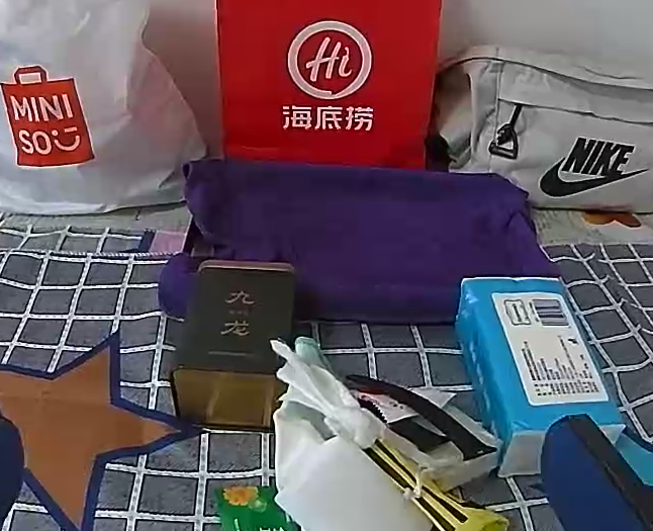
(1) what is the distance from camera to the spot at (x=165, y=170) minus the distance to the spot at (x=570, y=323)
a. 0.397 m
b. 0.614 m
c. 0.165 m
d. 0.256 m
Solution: c
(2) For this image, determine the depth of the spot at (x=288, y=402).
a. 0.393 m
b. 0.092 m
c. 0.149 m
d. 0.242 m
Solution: a
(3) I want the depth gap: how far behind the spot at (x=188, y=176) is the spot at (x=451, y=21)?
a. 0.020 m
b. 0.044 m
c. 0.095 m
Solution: c
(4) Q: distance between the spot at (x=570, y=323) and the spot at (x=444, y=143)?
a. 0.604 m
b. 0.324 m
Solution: b
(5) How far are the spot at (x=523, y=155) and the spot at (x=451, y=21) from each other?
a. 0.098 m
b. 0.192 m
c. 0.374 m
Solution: b
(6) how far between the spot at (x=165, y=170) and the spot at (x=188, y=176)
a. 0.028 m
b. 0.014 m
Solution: a
